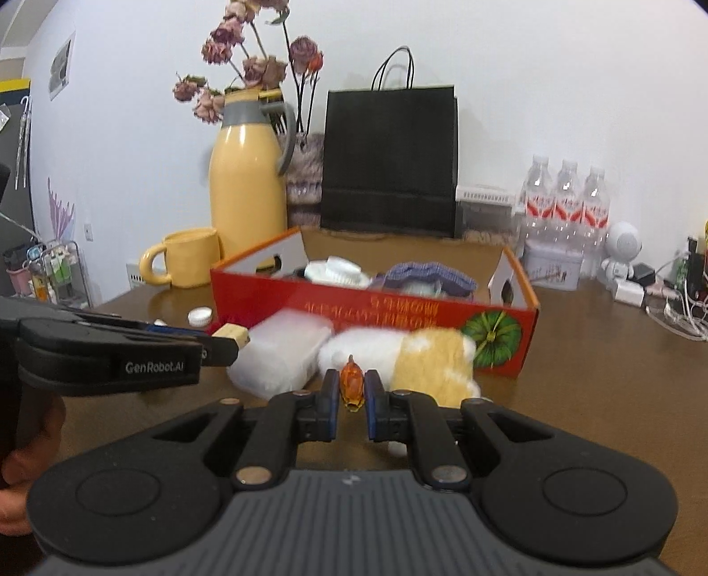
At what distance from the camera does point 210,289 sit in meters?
0.47

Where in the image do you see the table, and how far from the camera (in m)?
(598, 377), 0.262 m

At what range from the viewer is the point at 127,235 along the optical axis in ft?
3.59

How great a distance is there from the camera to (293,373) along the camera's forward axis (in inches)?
9.41

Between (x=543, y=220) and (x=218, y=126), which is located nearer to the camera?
(x=543, y=220)

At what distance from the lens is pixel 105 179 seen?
105.5cm

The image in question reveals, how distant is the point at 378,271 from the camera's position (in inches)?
20.40

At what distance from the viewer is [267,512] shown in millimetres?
44

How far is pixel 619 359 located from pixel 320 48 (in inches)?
32.07

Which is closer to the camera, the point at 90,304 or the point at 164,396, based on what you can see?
the point at 164,396

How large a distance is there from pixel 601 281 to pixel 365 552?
2.306ft

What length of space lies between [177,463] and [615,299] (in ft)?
2.07

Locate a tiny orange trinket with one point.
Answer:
(352,382)

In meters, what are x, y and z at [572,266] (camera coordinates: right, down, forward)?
(0.372, -0.038, 0.480)

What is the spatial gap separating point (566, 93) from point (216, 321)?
0.74 m

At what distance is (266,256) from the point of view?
1.433 ft

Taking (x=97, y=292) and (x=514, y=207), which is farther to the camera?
(x=97, y=292)

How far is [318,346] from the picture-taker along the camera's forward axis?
26.7 cm

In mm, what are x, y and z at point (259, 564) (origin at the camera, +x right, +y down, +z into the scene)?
(-13, 38, 33)
